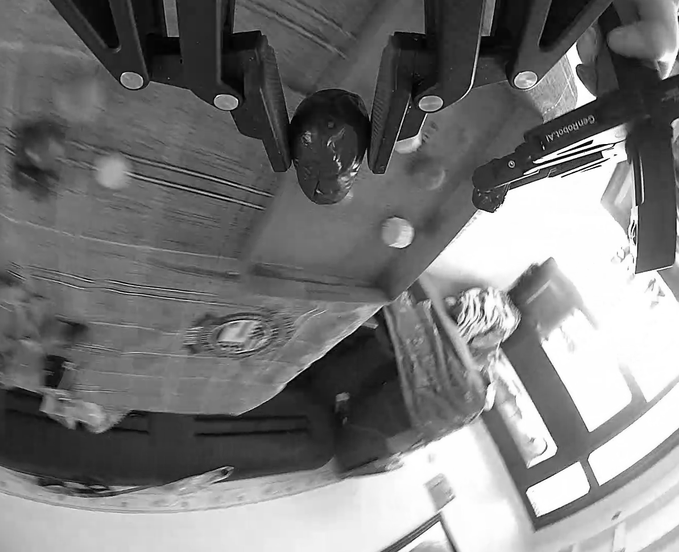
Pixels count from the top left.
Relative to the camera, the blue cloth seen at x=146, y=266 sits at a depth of 27.9 cm.
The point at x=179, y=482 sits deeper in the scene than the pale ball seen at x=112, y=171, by 80.9 cm.
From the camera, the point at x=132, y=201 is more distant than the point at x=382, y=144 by 12.4 cm.
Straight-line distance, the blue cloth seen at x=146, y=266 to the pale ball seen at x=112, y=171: 12.0 cm.
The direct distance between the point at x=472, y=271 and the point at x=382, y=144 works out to 233.9 cm.
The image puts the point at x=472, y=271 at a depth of 222.6 cm.
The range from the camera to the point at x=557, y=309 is 267.8 cm.
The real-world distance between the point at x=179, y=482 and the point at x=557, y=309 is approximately 334.6 cm.
